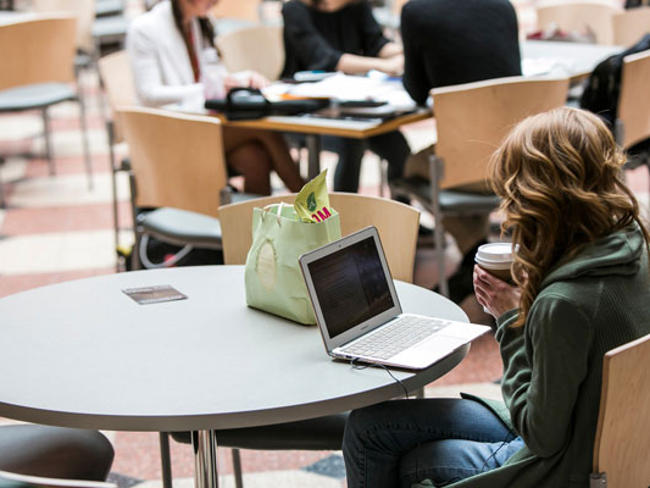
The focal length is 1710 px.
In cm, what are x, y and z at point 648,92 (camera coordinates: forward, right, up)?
(620, 117, 55)

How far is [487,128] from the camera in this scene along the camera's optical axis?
5.58 meters

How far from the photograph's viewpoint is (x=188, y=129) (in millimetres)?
5492

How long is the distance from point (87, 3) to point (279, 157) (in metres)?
4.78

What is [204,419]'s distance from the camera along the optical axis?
8.68 ft

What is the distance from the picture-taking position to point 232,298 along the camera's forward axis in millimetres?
3539

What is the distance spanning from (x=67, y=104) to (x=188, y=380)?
1065 centimetres

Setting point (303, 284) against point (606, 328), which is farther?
point (303, 284)

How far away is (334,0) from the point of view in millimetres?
7493

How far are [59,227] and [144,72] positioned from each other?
1.95m

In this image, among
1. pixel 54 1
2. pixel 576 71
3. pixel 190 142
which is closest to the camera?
pixel 190 142

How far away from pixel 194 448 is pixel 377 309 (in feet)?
1.43

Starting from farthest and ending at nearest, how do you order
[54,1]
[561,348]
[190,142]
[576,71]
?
[54,1] > [576,71] > [190,142] > [561,348]

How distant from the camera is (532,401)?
2644mm

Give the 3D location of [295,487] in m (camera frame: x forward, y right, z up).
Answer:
(4.47, -0.08, -0.63)

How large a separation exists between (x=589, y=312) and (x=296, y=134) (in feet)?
15.7

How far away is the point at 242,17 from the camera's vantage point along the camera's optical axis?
11.4 m

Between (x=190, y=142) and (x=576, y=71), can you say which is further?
(x=576, y=71)

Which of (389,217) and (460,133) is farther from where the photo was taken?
(460,133)

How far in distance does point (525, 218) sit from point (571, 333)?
0.22 meters

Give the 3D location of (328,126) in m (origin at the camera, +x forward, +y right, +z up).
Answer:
(5.70, 0.01, 0.39)

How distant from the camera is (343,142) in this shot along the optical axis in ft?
23.4

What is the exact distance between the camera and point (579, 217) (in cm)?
269
